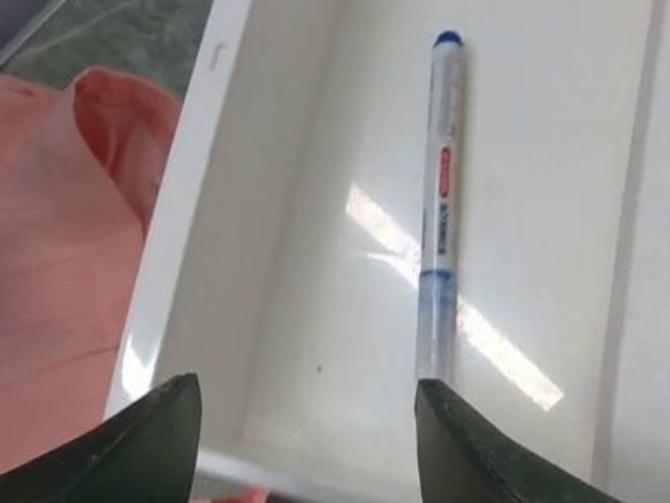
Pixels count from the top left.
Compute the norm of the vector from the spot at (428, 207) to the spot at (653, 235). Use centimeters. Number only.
10.5

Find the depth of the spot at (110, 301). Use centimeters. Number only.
43.0

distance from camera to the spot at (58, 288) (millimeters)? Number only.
434

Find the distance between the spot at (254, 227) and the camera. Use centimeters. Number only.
23.4

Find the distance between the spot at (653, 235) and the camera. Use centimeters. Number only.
14.4

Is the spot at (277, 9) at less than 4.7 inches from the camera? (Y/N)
N

